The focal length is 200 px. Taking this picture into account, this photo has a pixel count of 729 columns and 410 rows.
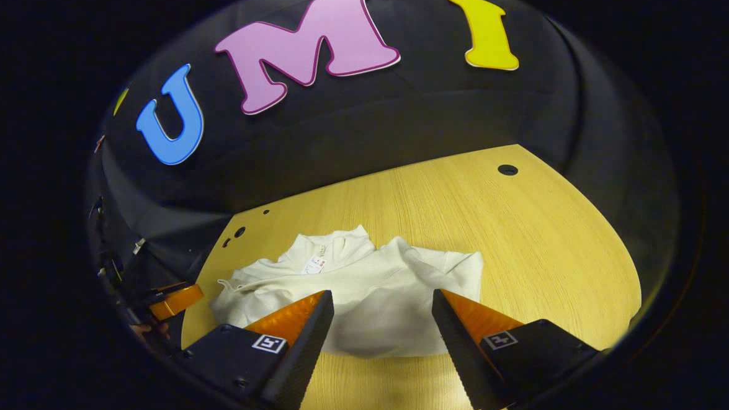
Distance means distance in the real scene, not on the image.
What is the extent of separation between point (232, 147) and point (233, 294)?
15.95 inches

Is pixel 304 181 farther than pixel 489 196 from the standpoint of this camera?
Yes

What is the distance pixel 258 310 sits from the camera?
26.4 centimetres

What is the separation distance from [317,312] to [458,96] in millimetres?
515

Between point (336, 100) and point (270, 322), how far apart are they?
433 millimetres

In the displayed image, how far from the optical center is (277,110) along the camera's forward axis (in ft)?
1.195

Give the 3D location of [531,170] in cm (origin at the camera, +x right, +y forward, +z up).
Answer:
(45.1, 39.4, 11.2)

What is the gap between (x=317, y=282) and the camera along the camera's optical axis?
12.97 inches

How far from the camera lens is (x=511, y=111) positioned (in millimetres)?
379

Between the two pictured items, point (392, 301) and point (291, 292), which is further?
point (291, 292)

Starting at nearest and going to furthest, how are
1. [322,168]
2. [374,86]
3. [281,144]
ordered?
[374,86] → [281,144] → [322,168]

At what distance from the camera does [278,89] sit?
0.322m

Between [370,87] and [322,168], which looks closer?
[370,87]

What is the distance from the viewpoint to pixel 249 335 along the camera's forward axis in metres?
0.067

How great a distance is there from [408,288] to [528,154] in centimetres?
58.7

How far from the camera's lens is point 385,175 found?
23.09 inches

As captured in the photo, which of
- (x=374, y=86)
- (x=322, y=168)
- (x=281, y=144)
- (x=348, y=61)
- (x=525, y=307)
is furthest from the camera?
(x=322, y=168)

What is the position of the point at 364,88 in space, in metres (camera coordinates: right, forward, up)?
(-0.004, 0.350, 0.276)

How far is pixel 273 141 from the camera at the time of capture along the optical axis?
433mm

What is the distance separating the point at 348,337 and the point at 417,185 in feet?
1.387

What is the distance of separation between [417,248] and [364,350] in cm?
20.8

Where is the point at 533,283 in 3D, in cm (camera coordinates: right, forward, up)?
(25.5, 19.8, -13.5)

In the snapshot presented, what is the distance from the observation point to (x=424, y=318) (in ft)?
0.703
